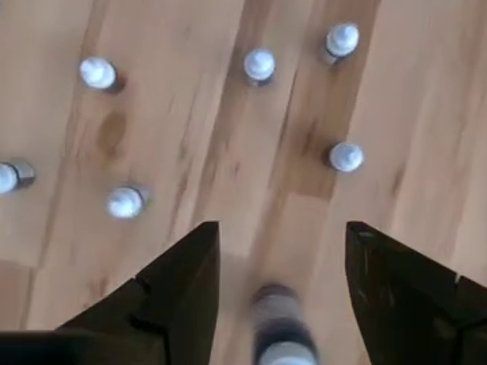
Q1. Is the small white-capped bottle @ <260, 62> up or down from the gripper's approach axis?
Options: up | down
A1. up

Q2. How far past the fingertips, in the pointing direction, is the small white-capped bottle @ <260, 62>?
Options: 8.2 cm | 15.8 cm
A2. 15.8 cm

